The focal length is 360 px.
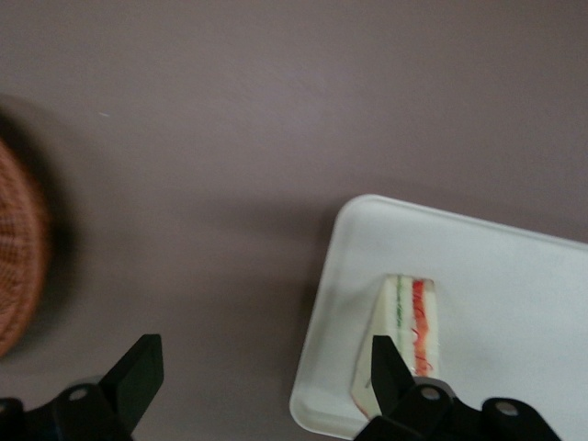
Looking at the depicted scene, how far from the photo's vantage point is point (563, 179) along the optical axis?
1.106 feet

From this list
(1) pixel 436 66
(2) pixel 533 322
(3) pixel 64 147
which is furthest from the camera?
(2) pixel 533 322

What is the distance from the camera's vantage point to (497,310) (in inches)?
14.33

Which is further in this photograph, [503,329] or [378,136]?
[503,329]

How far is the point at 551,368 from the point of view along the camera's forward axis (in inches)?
14.76

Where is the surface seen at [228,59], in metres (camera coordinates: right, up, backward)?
(-0.062, 0.152, -0.325)

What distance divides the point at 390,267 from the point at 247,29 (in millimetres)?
262

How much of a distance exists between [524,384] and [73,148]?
20.56 inches

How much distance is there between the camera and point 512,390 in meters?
0.381

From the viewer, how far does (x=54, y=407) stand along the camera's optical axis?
100 millimetres

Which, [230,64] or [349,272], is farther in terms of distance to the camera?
[349,272]

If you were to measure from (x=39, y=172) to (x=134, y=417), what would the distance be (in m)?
0.323

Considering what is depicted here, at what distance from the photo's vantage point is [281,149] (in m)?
0.339

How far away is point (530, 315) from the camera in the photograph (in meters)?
0.364

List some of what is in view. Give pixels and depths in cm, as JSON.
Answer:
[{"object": "tray", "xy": [515, 304], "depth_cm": 36.2}, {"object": "sandwich", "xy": [408, 336], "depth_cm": 32.6}]

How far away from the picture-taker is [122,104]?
0.335m

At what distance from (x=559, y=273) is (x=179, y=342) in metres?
0.398

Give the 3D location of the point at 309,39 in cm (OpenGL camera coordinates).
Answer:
(1.1, 16.8, -32.0)
